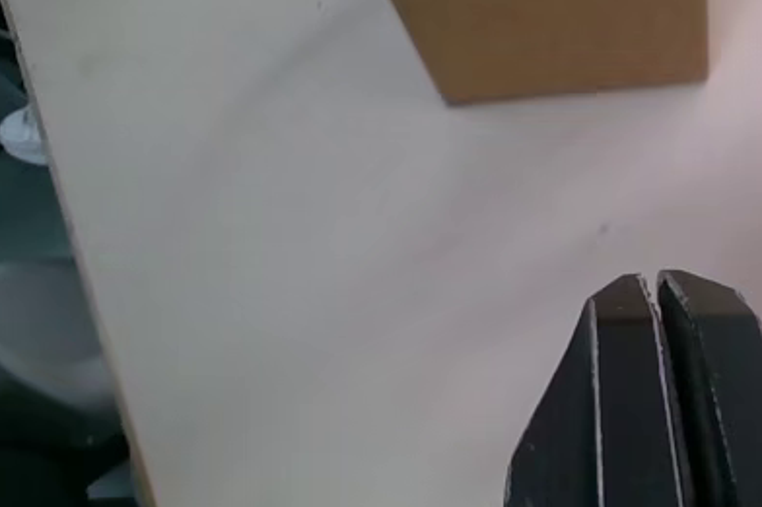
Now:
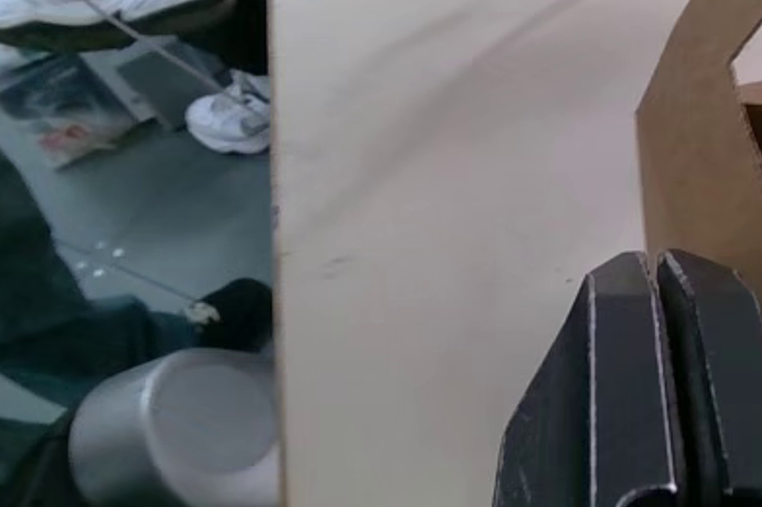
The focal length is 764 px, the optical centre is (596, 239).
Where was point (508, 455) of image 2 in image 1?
on the gripper
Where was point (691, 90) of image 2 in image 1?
moved
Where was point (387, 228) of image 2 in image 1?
[134, 16]
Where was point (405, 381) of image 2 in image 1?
[180, 138]
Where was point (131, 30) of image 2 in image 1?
out of view
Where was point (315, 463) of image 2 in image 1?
[107, 232]
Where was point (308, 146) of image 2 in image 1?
out of view
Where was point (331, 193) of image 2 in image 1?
[70, 3]
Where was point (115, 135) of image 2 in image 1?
out of view
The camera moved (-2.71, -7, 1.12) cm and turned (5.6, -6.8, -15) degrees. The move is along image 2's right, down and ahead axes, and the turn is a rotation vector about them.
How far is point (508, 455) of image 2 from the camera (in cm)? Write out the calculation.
In image 1: it moves with the camera, so can't triangulate
Depth by eye ≈ 6.6 cm
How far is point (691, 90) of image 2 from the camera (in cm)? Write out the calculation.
In image 1: it moved, so can't triangulate
Depth by eye ≈ 11.9 cm
